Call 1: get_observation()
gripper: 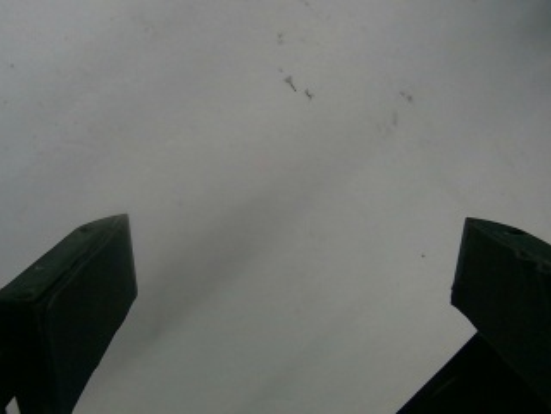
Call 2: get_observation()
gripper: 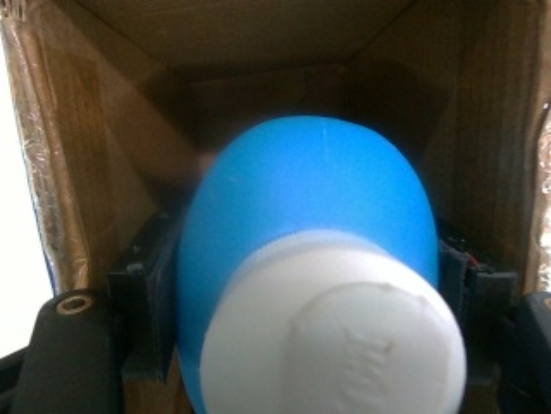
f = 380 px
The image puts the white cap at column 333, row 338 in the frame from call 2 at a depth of 53 mm.
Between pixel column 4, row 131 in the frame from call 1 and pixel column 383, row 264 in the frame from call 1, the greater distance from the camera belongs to pixel column 383, row 264 in the frame from call 1.
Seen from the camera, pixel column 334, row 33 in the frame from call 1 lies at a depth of 179 mm.
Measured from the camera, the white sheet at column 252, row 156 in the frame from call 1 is 171 mm away.
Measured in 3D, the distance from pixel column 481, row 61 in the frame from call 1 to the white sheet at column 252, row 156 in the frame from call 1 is 133 mm.
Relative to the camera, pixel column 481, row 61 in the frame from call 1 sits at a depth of 200 mm.
